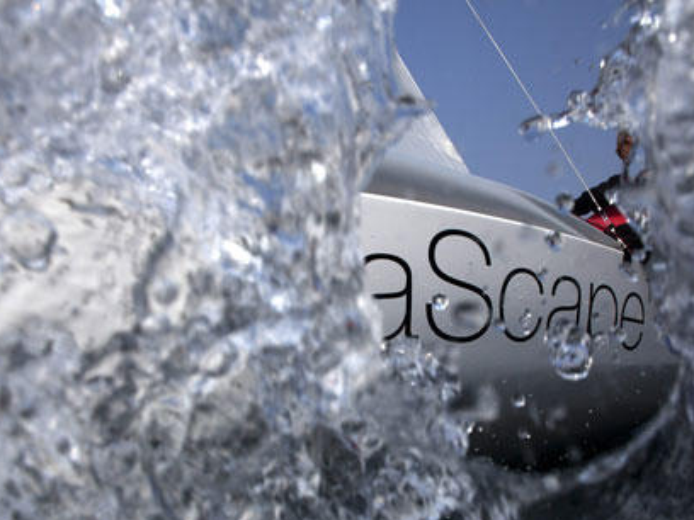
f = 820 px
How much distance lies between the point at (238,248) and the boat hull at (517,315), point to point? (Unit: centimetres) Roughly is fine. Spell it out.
one hundred eighty-six centimetres
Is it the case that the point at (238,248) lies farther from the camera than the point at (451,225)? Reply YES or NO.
NO
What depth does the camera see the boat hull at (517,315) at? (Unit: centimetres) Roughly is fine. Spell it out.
three hundred eighty centimetres
